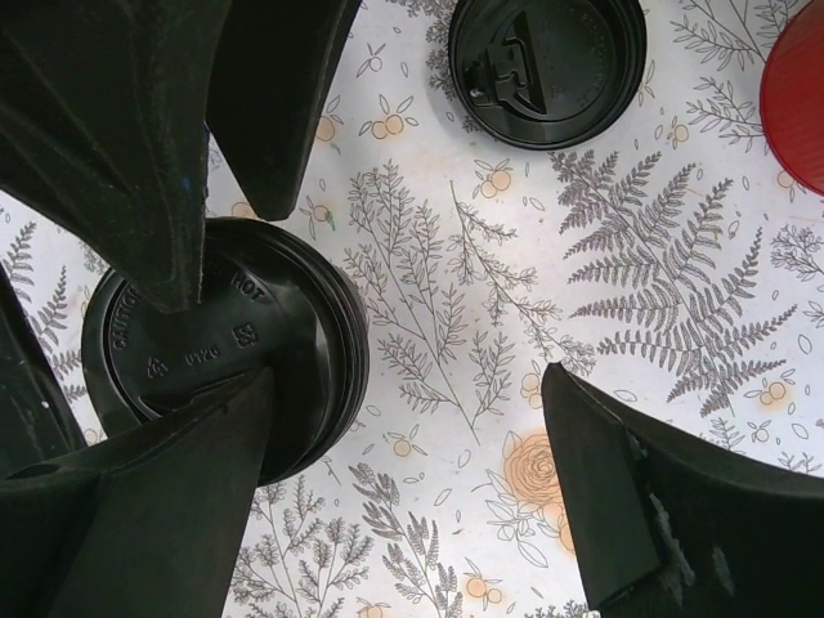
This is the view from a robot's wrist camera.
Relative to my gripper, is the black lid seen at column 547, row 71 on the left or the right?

right

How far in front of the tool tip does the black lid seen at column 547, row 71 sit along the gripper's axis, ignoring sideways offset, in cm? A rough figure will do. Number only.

17

